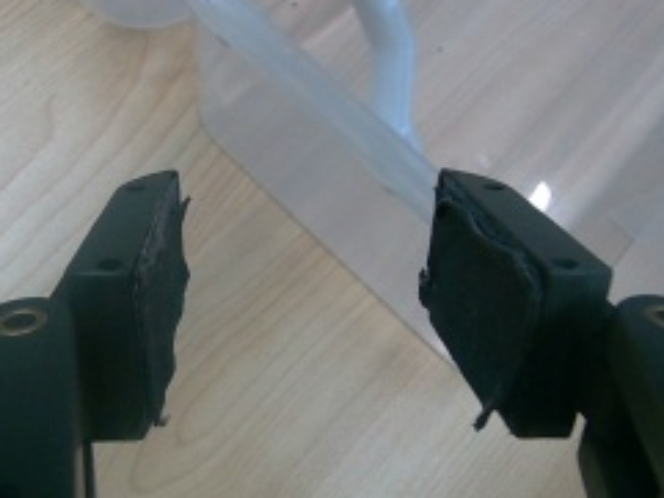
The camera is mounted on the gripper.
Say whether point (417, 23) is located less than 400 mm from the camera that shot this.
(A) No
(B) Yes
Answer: B
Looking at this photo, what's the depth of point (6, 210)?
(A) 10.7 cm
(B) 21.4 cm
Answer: B
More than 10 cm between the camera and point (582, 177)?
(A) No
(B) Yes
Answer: B
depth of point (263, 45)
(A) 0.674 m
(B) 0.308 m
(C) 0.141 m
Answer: C
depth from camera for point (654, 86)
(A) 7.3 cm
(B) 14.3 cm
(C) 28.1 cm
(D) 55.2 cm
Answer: C
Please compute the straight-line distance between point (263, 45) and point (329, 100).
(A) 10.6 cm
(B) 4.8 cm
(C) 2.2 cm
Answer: C
